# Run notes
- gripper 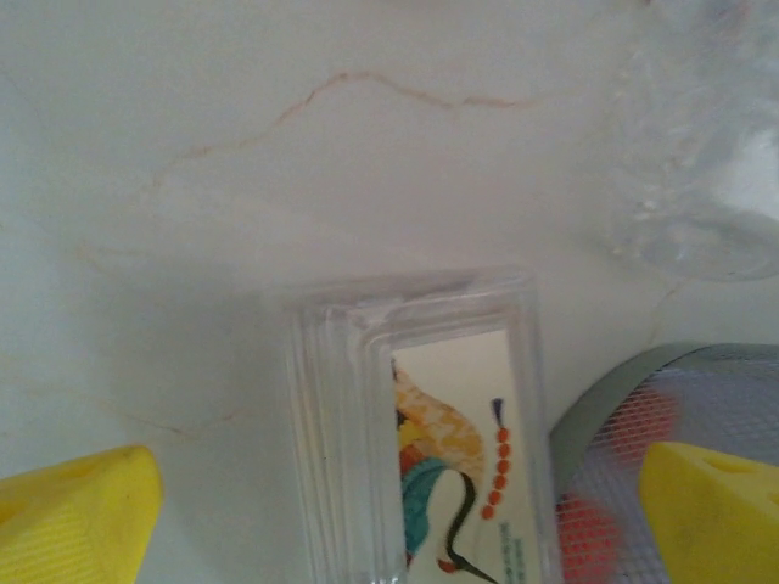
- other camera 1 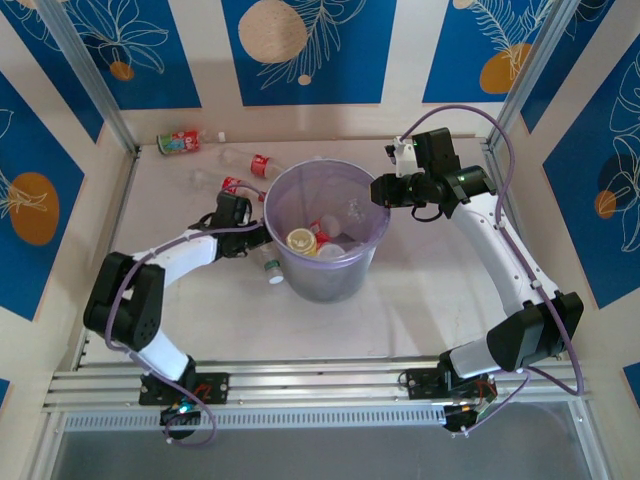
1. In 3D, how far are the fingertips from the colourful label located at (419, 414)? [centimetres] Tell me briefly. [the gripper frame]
1.4 cm in a straight line.
